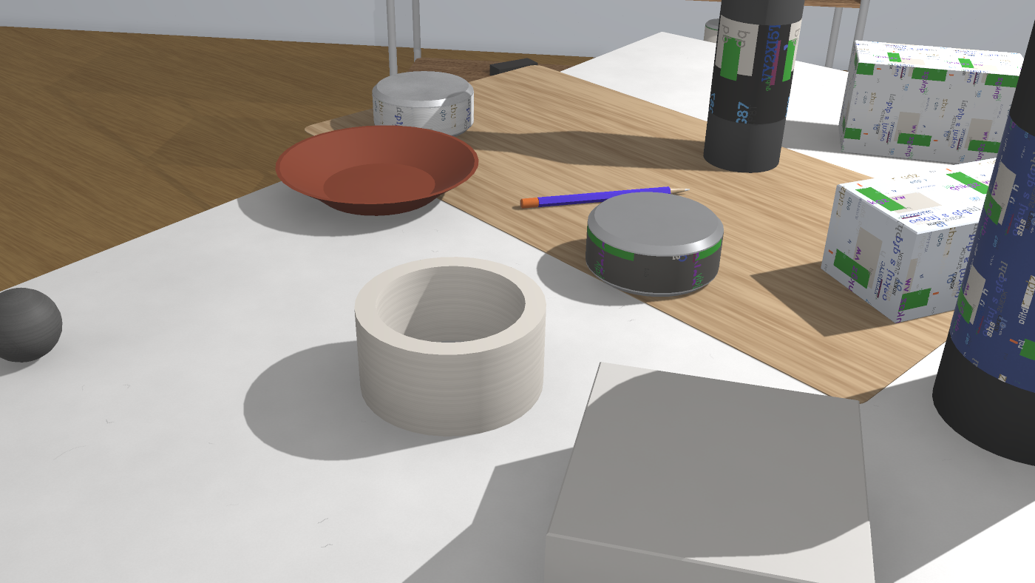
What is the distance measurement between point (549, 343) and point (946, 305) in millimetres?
241

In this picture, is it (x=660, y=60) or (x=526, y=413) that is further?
(x=660, y=60)

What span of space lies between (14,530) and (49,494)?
0.077 feet

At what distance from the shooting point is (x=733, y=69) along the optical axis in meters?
0.745

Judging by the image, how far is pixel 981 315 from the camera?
472 mm

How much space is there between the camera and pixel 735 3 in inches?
28.50

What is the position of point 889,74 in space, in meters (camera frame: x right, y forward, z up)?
(0.291, 0.781, 0.169)

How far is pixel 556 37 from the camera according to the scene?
410.7cm

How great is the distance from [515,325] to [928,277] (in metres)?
0.256

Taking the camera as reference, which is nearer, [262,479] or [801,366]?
[262,479]

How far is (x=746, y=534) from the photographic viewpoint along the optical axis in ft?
1.206

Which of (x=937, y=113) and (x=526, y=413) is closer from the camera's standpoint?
(x=526, y=413)

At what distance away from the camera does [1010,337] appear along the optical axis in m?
0.460

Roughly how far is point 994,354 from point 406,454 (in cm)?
28.1

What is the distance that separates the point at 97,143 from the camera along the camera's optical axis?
3223 mm

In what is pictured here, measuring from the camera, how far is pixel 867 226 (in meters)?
0.595

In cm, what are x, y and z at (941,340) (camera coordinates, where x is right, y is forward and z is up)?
(24.3, 57.3, -2.8)
